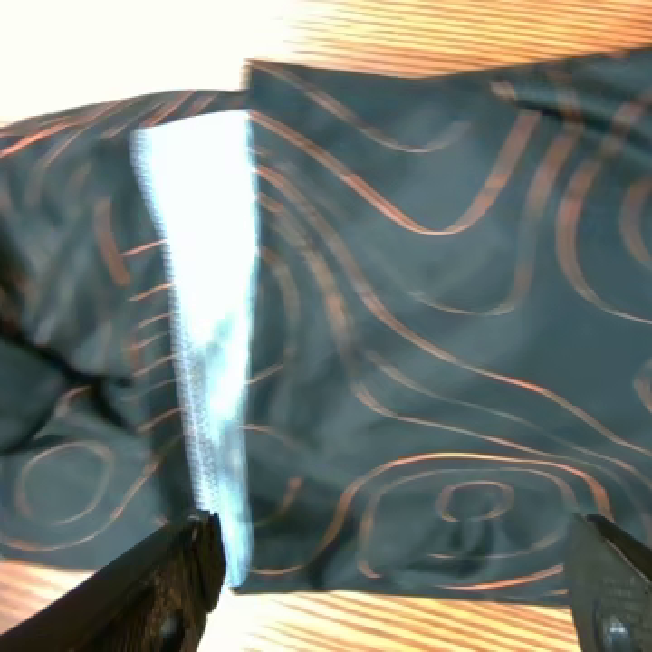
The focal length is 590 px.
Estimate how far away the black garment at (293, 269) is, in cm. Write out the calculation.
Real span ≈ 19.0 cm
Edges: (293, 67), (293, 589)
Span in pixels = 589 - 67 = 522 px
Distance from the camera = focal length · real span / span in pixels = 590 · 19.0 / 522 = 21.5 cm
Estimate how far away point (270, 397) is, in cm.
21.7
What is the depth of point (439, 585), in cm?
21.7
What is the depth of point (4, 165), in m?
0.223
